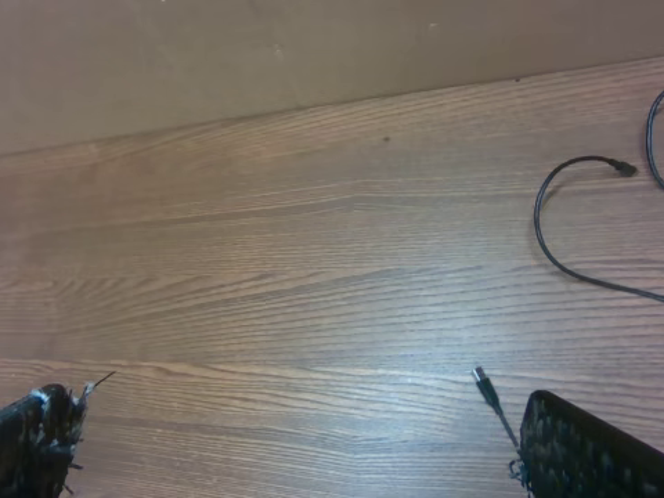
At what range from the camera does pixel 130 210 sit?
0.693 meters

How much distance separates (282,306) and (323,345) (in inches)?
2.90

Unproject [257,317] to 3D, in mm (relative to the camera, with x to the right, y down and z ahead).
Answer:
(-97, 89, 579)

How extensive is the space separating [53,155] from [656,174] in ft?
2.994

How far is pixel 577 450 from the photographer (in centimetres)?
7.9

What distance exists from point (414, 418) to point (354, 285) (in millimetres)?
166

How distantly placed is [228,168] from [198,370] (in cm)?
29.6

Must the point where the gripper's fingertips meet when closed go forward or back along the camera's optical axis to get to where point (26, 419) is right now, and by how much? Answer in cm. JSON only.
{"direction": "back", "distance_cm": 2.1}

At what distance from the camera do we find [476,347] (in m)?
0.503

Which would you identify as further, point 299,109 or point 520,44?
point 299,109

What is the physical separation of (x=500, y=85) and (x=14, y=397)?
32.19 inches

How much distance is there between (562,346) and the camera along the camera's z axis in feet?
1.585

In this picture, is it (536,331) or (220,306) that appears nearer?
(536,331)

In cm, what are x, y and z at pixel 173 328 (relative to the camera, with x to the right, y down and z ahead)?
(-21.8, 10.9, 60.4)

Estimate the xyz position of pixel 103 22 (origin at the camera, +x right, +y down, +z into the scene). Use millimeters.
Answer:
(-282, -279, 532)

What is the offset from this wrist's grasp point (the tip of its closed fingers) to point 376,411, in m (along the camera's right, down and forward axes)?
(0.055, 0.147, 0.411)

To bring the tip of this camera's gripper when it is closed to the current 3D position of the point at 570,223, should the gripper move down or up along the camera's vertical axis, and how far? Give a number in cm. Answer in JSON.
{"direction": "up", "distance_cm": 6.3}

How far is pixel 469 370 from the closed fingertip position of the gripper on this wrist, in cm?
44.1

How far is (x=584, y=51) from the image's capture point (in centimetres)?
55.9

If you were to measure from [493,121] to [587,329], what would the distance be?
278 mm

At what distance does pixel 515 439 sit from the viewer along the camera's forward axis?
464mm

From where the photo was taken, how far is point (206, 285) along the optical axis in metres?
0.613

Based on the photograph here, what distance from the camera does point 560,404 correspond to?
8.6 cm

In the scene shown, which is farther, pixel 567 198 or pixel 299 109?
pixel 299 109

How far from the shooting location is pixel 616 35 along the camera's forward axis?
535 millimetres
